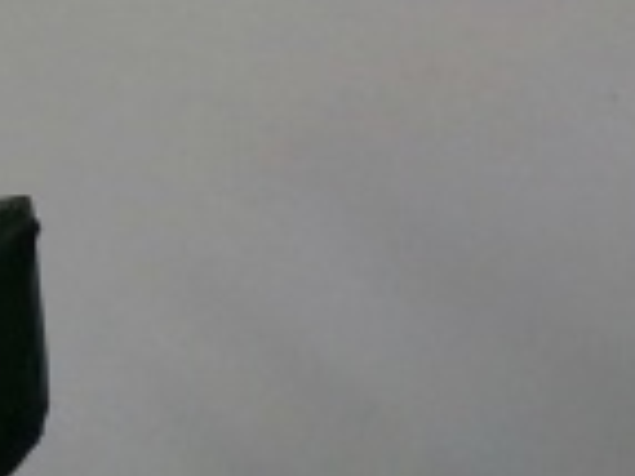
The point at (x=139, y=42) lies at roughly 22.6 cm from the camera.
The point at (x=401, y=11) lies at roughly 22.2 cm from the camera.
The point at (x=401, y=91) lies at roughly 20.7 cm from the camera.
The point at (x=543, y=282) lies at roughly 17.5 cm from the camera.
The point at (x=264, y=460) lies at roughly 16.2 cm from the camera.
